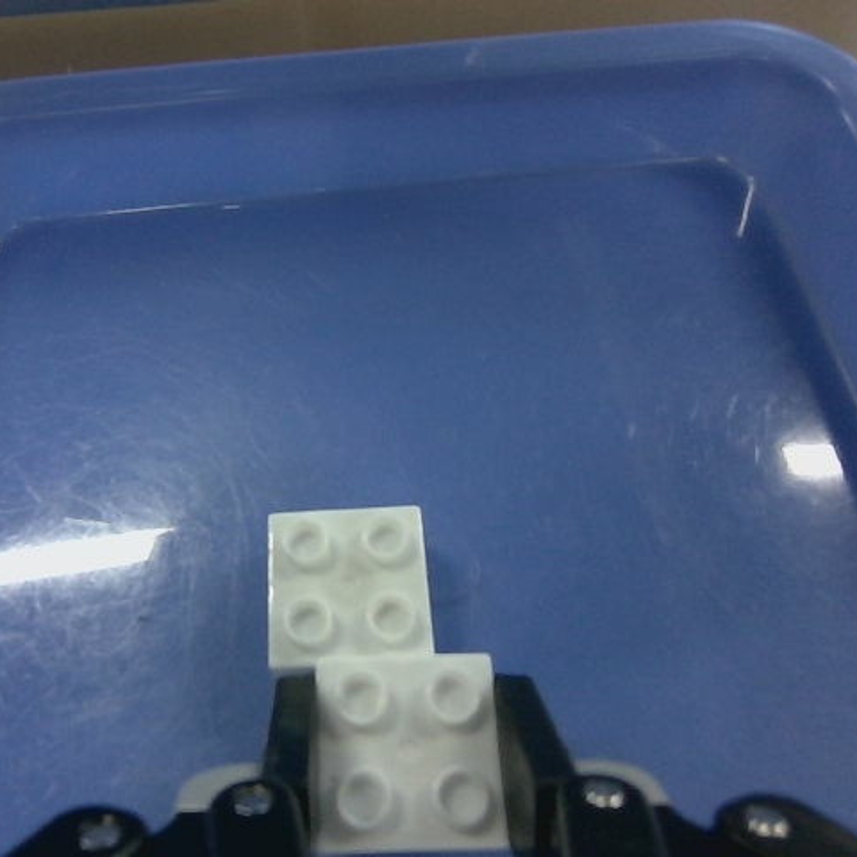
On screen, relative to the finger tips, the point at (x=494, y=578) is higher.
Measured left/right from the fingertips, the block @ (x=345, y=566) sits 1.2 centimeters left.
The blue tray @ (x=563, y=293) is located 12.1 centimeters from the end effector's fingertips.
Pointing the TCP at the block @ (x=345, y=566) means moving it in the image up.
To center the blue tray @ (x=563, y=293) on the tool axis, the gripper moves 4.6 centimeters right and 8.9 centimeters up.
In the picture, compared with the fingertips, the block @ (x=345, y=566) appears higher.
